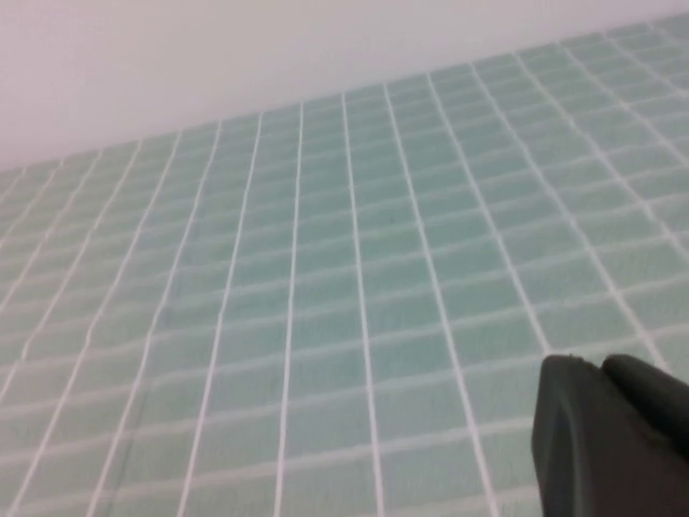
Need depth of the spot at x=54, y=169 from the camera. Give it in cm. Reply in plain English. In camera coordinates, the spot at x=54, y=169 has a depth of 75.7cm.
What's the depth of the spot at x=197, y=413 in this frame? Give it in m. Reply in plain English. The range from the camera to the spot at x=197, y=413 is 0.356m.
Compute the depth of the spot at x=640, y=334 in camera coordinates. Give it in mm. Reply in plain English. Seen from the camera, the spot at x=640, y=334 lies at a depth of 332mm.
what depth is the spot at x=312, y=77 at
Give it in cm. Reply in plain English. Relative to the camera, the spot at x=312, y=77 sits at a depth of 71.4cm.
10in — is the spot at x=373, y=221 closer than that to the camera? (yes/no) No
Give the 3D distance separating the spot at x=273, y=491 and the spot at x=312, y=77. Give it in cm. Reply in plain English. The vector from the spot at x=273, y=491 to the spot at x=312, y=77 has a length of 51.8cm.
